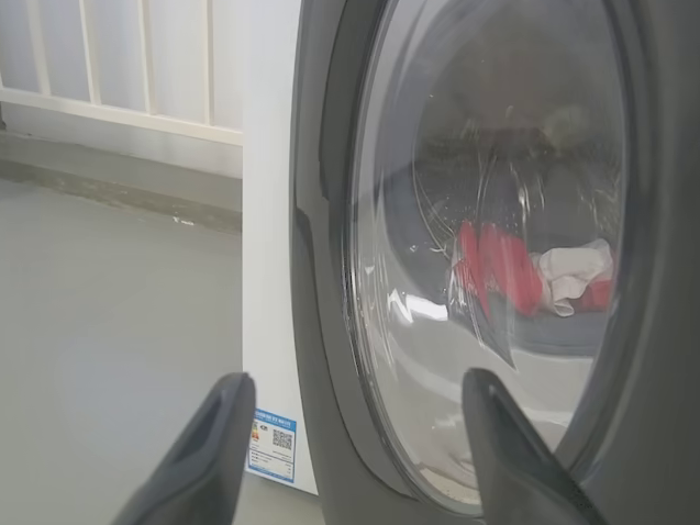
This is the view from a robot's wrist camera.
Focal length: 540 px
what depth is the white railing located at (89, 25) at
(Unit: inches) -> 54.8 in.
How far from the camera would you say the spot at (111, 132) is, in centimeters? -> 158.5 cm.
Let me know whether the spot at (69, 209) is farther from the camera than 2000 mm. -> No.
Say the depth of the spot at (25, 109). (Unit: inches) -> 64.1 in.
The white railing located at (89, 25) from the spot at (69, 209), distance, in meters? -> 0.479 m.
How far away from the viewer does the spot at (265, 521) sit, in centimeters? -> 65.1 cm.
